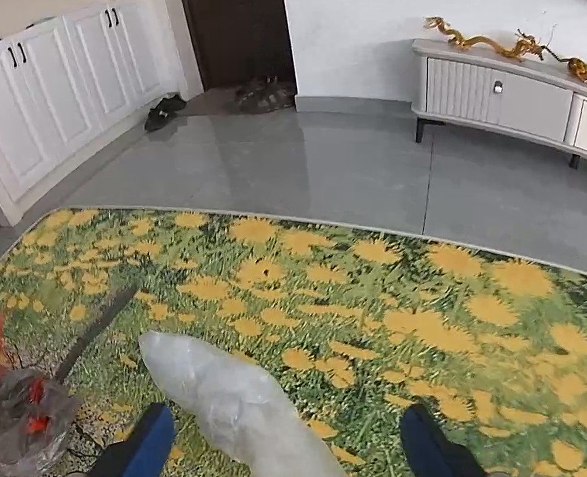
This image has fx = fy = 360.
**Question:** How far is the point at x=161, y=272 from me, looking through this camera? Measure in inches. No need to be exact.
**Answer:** 9 inches.

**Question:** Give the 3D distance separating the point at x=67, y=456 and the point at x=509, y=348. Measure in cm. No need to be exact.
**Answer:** 22 centimetres.

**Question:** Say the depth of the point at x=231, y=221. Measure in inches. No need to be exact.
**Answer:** 10 inches.

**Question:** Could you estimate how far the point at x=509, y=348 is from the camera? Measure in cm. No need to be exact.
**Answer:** 15 centimetres.

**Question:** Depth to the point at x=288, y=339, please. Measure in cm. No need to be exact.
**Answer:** 17 centimetres.

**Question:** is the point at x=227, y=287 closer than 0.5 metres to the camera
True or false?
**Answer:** True.

